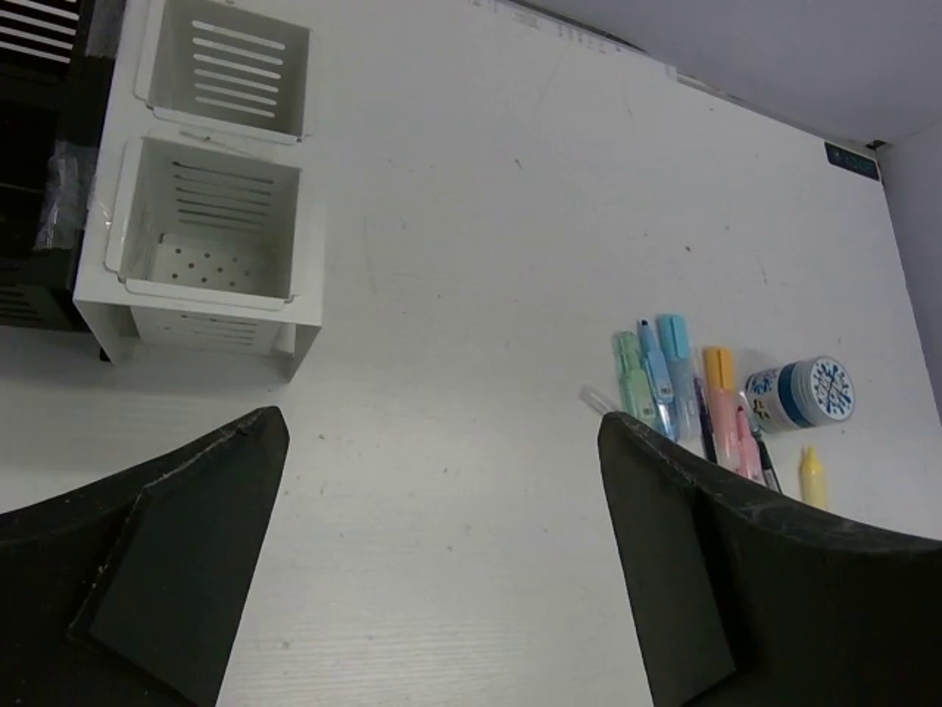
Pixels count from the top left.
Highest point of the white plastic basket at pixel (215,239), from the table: 13.1 centimetres.
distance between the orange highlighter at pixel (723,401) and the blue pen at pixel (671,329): 8.6 centimetres.
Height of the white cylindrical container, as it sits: 7.0 centimetres.
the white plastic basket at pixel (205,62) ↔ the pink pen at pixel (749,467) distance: 54.8 centimetres.
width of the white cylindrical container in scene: 6.0 centimetres.
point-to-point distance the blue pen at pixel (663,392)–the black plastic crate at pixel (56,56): 48.2 centimetres.
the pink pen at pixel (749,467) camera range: 54.1 centimetres.
